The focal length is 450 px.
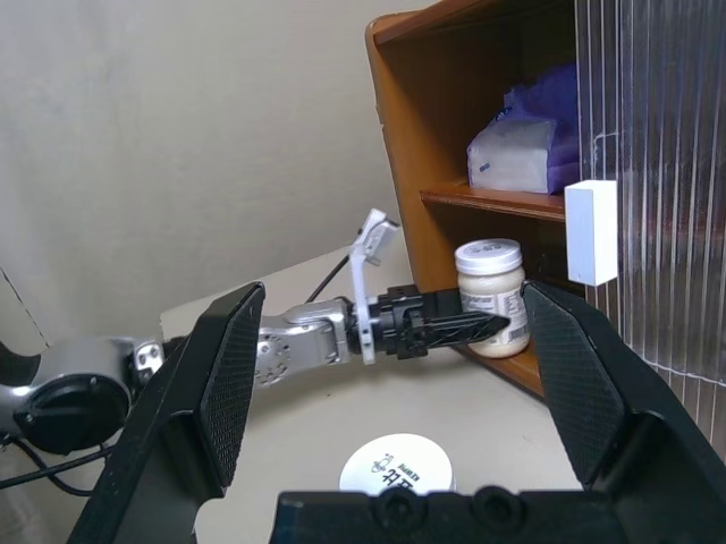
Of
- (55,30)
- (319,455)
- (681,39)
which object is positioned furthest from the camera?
(55,30)

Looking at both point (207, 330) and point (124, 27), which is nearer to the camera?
point (207, 330)

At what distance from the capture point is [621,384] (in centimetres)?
7.1

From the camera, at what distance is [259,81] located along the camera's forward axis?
33.25 inches

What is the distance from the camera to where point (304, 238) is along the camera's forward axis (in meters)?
0.945

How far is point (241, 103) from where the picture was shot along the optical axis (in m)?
0.845

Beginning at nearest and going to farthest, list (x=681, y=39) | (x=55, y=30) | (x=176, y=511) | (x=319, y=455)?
(x=176, y=511) < (x=681, y=39) < (x=319, y=455) < (x=55, y=30)

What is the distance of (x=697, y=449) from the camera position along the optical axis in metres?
0.061

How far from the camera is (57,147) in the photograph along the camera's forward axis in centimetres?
77.1

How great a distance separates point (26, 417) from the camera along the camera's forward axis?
0.288m

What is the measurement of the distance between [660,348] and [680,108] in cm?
12.5

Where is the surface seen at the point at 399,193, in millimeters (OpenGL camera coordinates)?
(38, 69, -399)

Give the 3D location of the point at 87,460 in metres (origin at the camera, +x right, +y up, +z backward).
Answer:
(-0.192, -0.136, -0.315)

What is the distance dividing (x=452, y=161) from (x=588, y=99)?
0.608ft

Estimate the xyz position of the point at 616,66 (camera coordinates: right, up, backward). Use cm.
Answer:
(12.3, 9.7, -20.9)

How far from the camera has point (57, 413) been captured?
0.291 metres

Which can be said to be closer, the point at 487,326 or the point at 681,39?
the point at 681,39

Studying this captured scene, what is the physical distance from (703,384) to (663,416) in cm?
21.3

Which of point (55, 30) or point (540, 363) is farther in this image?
point (55, 30)

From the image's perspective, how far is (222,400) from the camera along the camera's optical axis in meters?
0.078

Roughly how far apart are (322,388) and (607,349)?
1.200 ft

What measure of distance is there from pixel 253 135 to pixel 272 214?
159mm

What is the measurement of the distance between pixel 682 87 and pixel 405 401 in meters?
0.286
